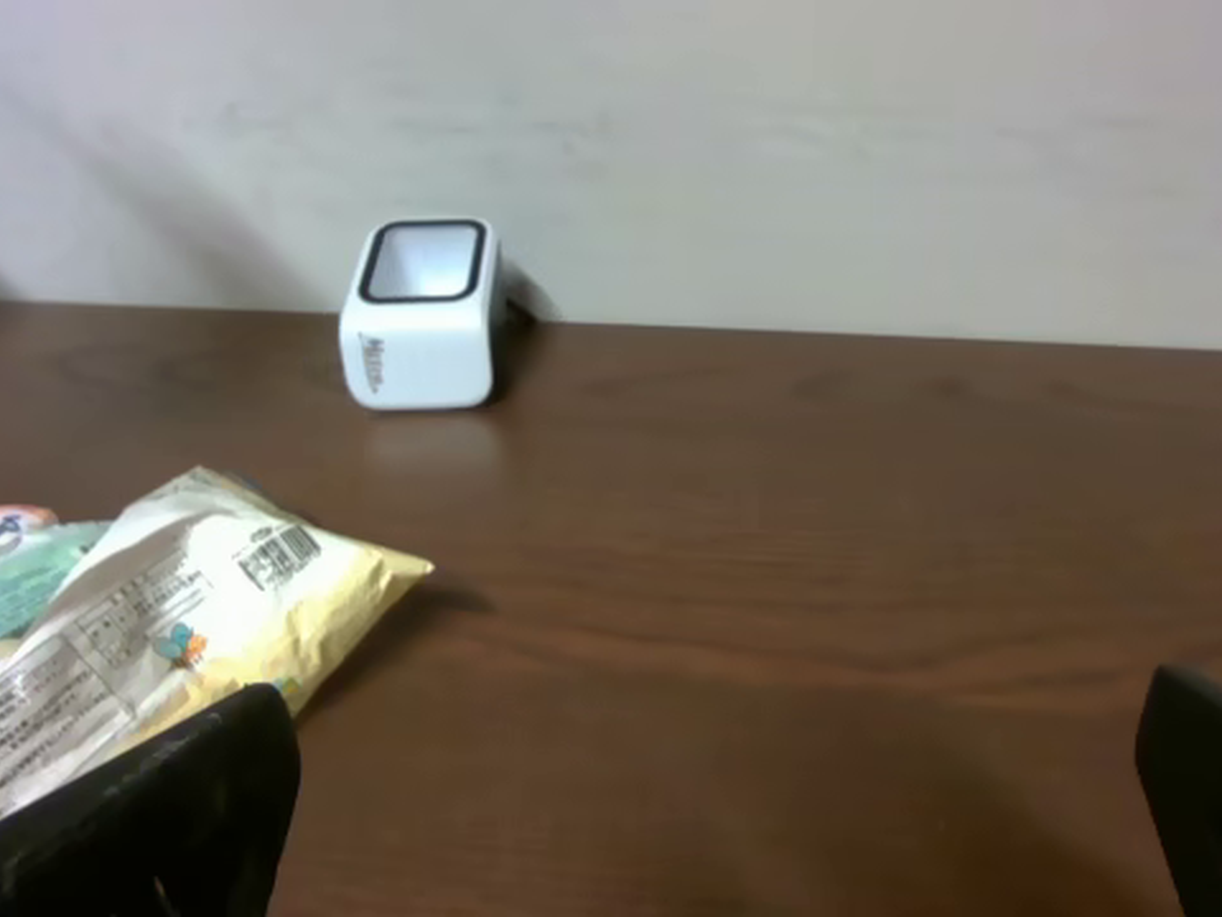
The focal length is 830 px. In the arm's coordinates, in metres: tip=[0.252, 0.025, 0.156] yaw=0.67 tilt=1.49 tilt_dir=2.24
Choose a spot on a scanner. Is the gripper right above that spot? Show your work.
Scanner: pixel (421, 312)
Going straight down, the gripper lands: below the picture
Error right in the picture: about -0.165 m
Error up in the picture: about 0.389 m
Picture right, in the arm's axes = (cos(yaw), sin(yaw)) = (cos(0.67), sin(0.67)) = (0.784, 0.621)
Picture up, in the arm's axes = (-sin(yaw), cos(yaw)) = (-0.621, 0.784)
Move = error right * picture right + error up * picture up = -0.165 * (0.784, 0.621) + 0.389 * (-0.621, 0.784) = (-0.371, 0.203) m
Target = tip + move = (0.252, 0.025) + (-0.371, 0.203) = (-0.119, 0.228) m
Length of the move = sqrt((-0.371)^2 + 0.203^2) = 0.423 m
Lined up (within 0.02 m)? 0.423 >= 0.02, so no
